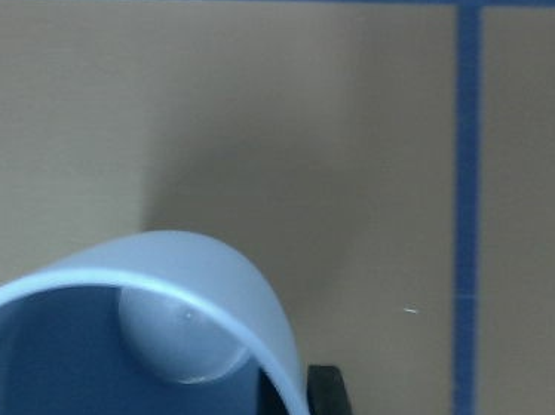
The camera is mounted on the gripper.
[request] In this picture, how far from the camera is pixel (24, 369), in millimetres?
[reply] 179
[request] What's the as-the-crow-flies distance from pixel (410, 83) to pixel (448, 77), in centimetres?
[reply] 1.5
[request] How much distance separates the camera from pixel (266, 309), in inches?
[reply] 7.1
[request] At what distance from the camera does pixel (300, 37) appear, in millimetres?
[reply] 265
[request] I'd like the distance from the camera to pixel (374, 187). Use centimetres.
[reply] 27.0
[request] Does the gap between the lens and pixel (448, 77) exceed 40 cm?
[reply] no
